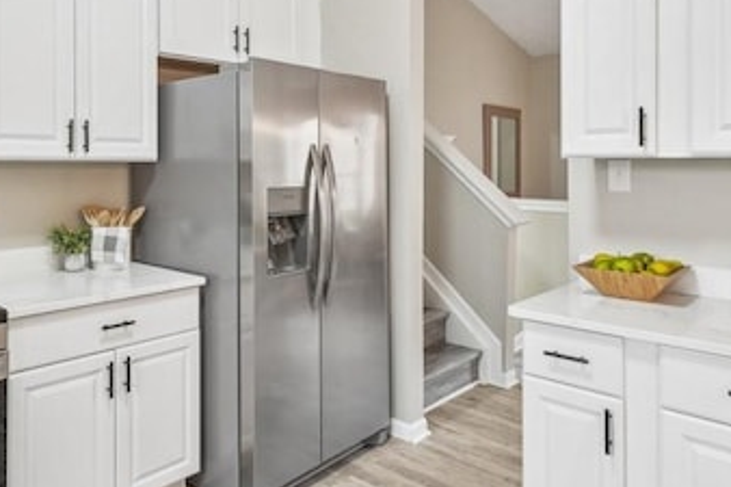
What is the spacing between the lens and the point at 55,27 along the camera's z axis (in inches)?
90.5

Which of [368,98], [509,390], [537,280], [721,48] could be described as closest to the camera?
[721,48]

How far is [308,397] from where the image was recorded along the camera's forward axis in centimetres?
286

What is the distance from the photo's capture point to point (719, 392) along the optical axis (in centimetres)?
192

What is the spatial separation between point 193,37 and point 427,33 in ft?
10.2

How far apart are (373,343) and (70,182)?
163 centimetres

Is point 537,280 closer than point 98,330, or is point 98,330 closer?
point 98,330

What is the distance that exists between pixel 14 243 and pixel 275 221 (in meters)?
1.13

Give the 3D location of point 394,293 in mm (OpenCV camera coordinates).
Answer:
(128, 238, 3357)

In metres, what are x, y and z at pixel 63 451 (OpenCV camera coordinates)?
(-1.06, 0.72, 2.21)

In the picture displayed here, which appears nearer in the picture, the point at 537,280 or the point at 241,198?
the point at 241,198

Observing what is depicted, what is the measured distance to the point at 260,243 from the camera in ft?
8.35

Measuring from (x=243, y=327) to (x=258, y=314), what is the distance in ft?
0.26

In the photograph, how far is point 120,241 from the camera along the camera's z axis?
8.96ft

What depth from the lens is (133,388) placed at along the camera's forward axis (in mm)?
2413

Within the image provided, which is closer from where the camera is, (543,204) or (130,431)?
(130,431)

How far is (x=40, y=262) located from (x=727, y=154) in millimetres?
2620

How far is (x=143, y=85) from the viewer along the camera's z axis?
103 inches

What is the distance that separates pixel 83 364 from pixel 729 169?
2.35 meters

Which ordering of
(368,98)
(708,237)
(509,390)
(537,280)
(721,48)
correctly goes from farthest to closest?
(537,280), (509,390), (368,98), (708,237), (721,48)

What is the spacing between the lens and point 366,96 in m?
3.04

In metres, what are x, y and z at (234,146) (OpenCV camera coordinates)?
(-0.53, -0.39, 2.49)

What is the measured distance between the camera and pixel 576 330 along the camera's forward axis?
83.7 inches
